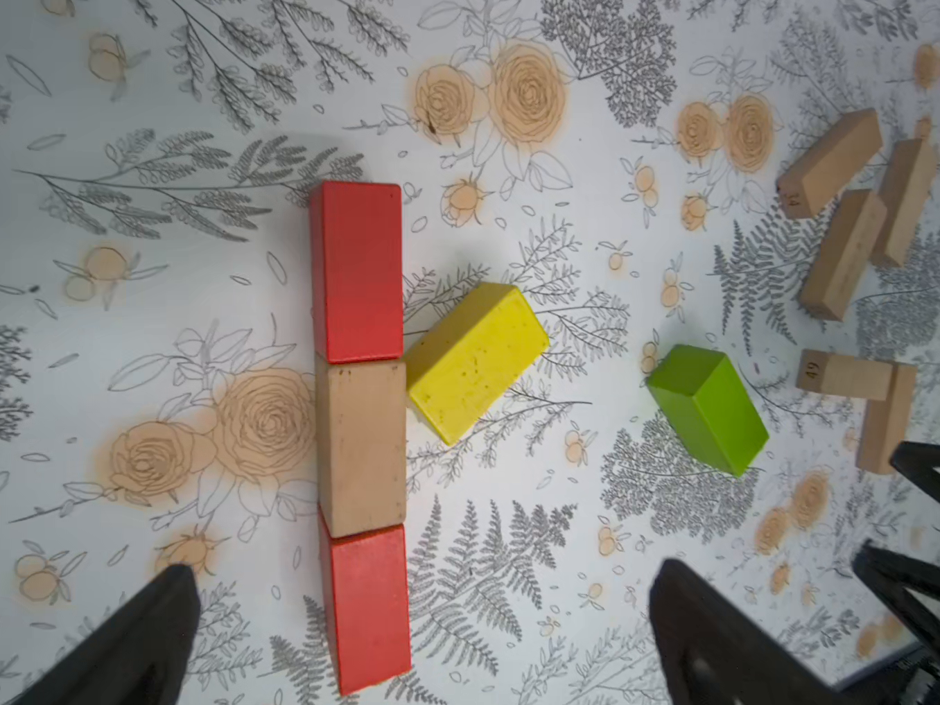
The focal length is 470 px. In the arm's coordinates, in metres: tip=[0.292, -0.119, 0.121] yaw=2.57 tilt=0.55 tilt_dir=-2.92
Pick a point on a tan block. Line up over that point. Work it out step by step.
Tan block: pixel (362, 446)
Spot straight below the gripper: (332, 454)
Gap right in the picture ≈ 0.011 m
Gap up in the picture ≈ 0.001 m
Picture right, in the arm's axes = (cos(yaw), sin(yaw)) = (cos(2.57), sin(2.57)) = (-0.841, 0.541)
Picture up, in the arm's axes = (-sin(yaw), cos(yaw)) = (-0.541, -0.841)
Move = gap right × picture right + gap up × picture up = 0.011 × (-0.841, 0.541) + 0.001 × (-0.541, -0.841) = (-0.010, 0.005) m
Goal = tip + move = (0.292, -0.119) + (-0.010, 0.005) = (0.282, -0.114) m
Length of the move = √((-0.010)² + 0.005²) = 0.011 m
Lined up already (within 0.02 m)? 0.011 < 0.02, so yes
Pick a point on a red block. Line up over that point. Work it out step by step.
Red block: pixel (357, 270)
Spot straight below the gripper: (332, 454)
Gap right in the picture ≈ 0.009 m
Gap up in the picture ≈ 0.059 m
Picture right, in the arm's axes = (cos(yaw), sin(yaw)) = (cos(2.57), sin(2.57)) = (-0.841, 0.541)
Picture up, in the arm's axes = (-sin(yaw), cos(yaw)) = (-0.541, -0.841)
Move = gap right × picture right + gap up × picture up = 0.009 × (-0.841, 0.541) + 0.059 × (-0.541, -0.841) = (-0.039, -0.045) m
Goal = tip + move = (0.292, -0.119) + (-0.039, -0.045) = (0.253, -0.164) m
Length of the move = √((-0.039)² + (-0.045)²) = 0.060 m
Lined up already (within 0.02 m)? 0.060 ≥ 0.02, so no
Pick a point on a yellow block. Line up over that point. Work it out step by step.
Yellow block: pixel (477, 360)
Spot straight below the gripper: (332, 454)
Gap right in the picture ≈ 0.056 m
Gap up in the picture ≈ 0.028 m
Picture right, in the arm's axes = (cos(yaw), sin(yaw)) = (cos(2.57), sin(2.57)) = (-0.841, 0.541)
Picture up, in the arm's axes = (-sin(yaw), cos(yaw)) = (-0.541, -0.841)
Move = gap right × picture right + gap up × picture up = 0.056 × (-0.841, 0.541) + 0.028 × (-0.541, -0.841) = (-0.062, 0.007) m
Goal = tip + move = (0.292, -0.119) + (-0.062, 0.007) = (0.230, -0.112) m
Length of the move = √((-0.062)² + 0.007²) = 0.062 m
Lined up already (within 0.02 m)? 0.062 ≥ 0.02, so no
